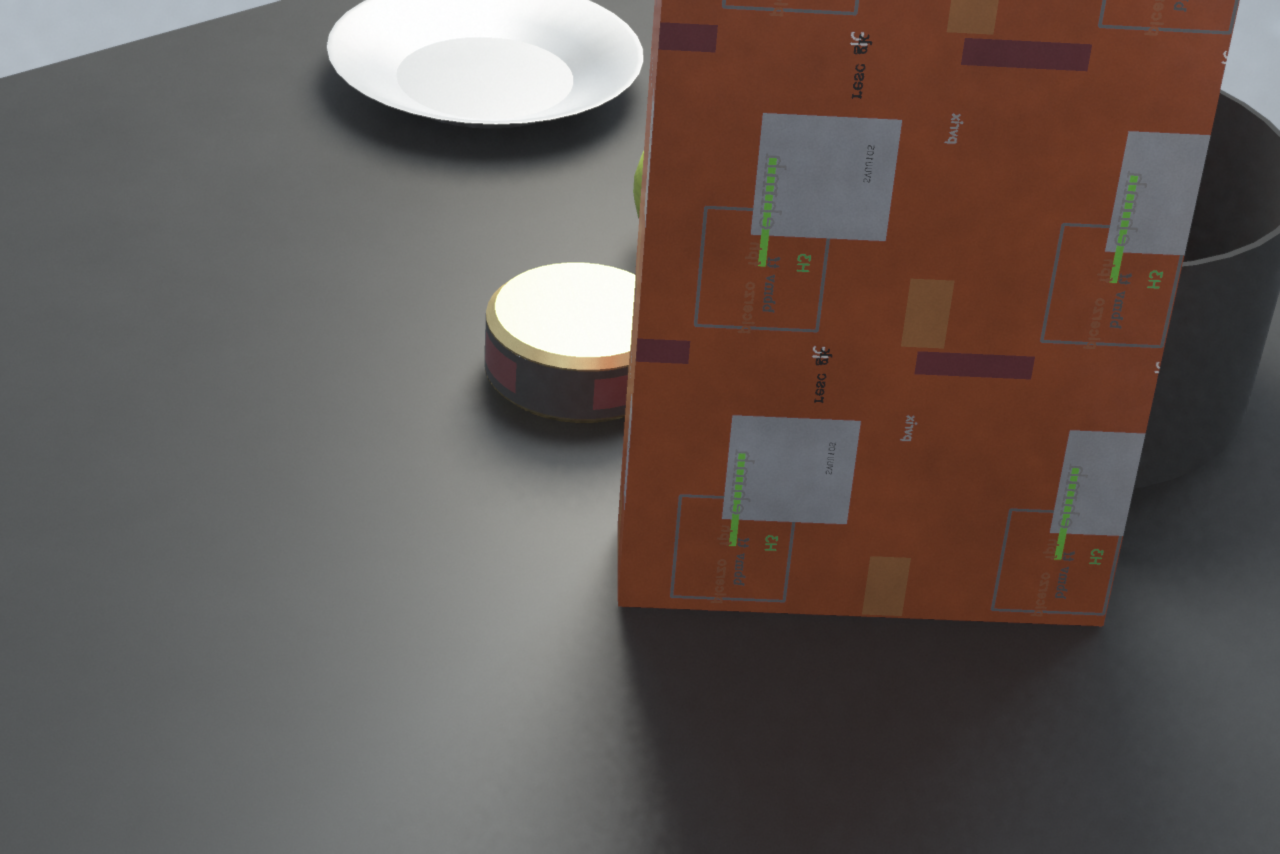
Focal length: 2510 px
1. Tell me if the spot at (x=1098, y=354) is nearer to the camera than 200 cm.
yes
2. How far into the scene is the plate located at (x=486, y=58), counting from the camera?
The camera sees the plate located at (x=486, y=58) at a depth of 137.0 cm.
3. Is the camera more than 80 cm away from the can located at (x=562, y=341)?
yes
4. Give the depth of the spot at (x=150, y=734) relative to the camera.
The spot at (x=150, y=734) has a depth from the camera of 92.2 cm.
5. Need the closer of the spot at (x=1145, y=822) and the spot at (x=621, y=162) to the camera.
Looking at the spot at (x=1145, y=822) and the spot at (x=621, y=162), what sits nearer the lens is the spot at (x=1145, y=822).
6. I want to know how far the spot at (x=469, y=624) is from the camera.
Judging by eye, the spot at (x=469, y=624) is 98.4 cm from the camera.
